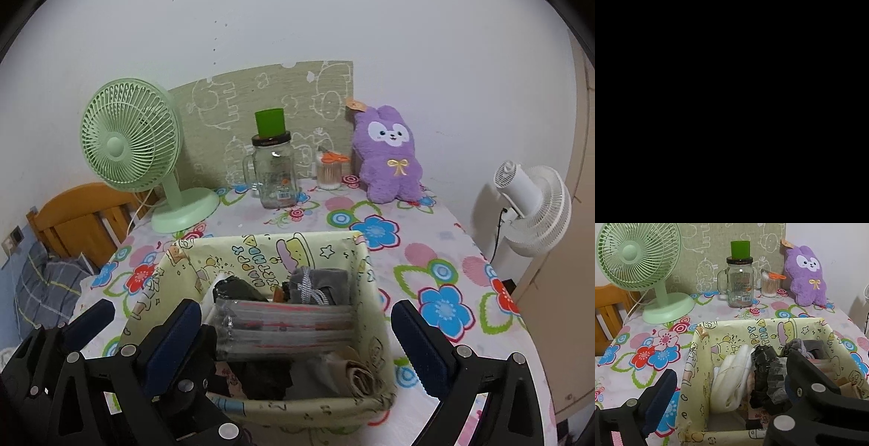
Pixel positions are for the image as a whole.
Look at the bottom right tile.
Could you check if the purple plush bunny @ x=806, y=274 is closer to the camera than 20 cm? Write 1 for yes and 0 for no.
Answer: 0
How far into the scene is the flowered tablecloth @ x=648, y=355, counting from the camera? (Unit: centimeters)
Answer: Approx. 30.0 cm
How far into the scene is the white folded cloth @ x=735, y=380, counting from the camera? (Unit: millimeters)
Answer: Approx. 168 mm
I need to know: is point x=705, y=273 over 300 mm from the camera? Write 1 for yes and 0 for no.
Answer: 1
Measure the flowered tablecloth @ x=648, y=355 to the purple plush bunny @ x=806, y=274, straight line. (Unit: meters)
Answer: Approx. 0.484 m
